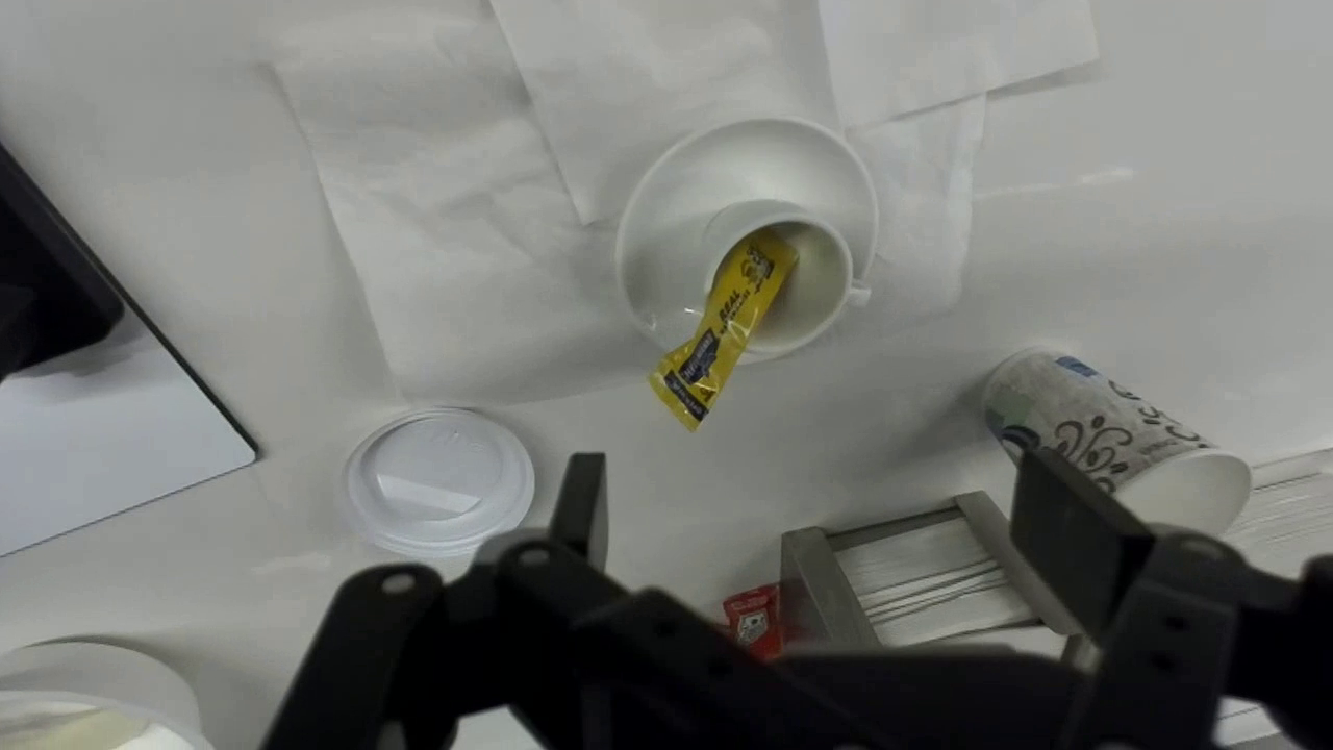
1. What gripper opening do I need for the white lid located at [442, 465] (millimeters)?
91 millimeters
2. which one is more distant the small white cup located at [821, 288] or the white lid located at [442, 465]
the white lid
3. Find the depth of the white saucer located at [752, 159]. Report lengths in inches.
12.7 inches
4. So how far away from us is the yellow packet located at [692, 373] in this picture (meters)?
0.289 meters
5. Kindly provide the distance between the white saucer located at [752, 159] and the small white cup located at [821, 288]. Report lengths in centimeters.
6.2 centimeters
